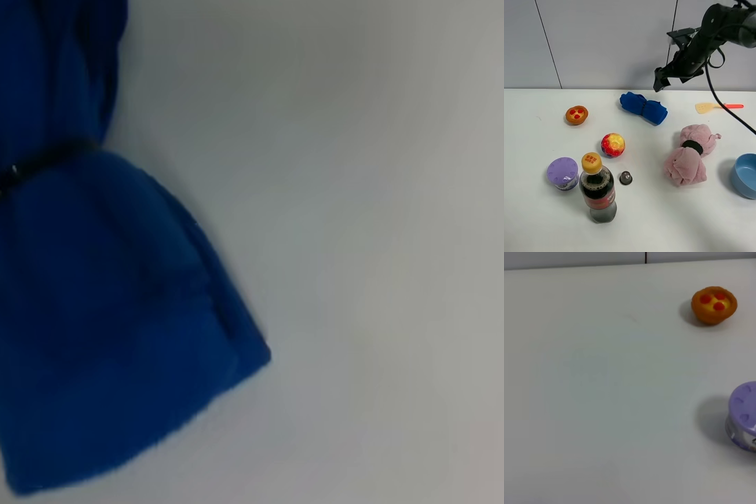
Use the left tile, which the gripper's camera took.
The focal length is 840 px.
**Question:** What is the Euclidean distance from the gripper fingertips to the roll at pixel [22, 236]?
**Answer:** It's 0.093 metres.

